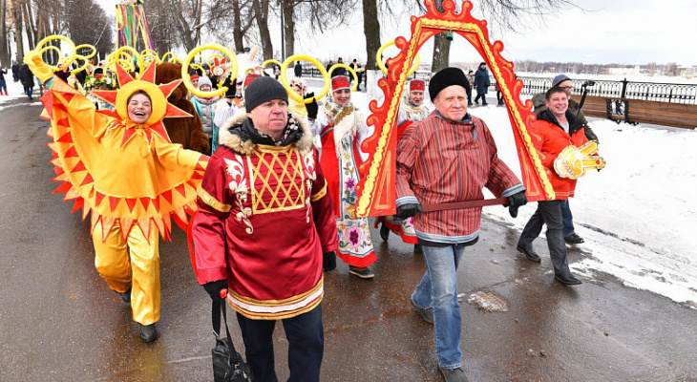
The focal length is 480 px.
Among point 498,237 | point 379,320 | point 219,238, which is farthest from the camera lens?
point 498,237

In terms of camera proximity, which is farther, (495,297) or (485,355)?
(495,297)

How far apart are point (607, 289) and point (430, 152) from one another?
2650mm

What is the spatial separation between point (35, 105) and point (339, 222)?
72.2ft

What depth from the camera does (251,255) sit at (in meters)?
2.27

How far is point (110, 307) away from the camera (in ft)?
12.8

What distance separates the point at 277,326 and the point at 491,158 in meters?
2.03

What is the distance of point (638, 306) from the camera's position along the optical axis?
407cm

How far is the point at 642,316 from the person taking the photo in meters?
3.90

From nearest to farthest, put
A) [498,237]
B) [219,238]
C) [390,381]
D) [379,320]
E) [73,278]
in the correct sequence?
[219,238] → [390,381] → [379,320] → [73,278] → [498,237]

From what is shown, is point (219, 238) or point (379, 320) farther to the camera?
point (379, 320)

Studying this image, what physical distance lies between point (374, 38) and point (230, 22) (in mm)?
20425

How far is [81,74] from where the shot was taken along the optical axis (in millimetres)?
22625

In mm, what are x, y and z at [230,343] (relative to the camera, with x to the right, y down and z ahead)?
(-564, 728, 2271)

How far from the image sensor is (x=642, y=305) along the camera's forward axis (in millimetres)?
4086

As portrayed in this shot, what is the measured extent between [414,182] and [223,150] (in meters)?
1.24

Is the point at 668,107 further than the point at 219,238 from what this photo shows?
Yes

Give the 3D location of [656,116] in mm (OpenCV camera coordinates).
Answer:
(6888, -1655, 10633)

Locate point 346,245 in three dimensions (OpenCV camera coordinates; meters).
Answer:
(-0.02, 0.53, 4.60)

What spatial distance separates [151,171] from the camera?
3.44 meters

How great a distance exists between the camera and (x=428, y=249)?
2988 mm

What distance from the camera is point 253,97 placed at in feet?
7.25

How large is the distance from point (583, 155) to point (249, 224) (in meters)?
3.17
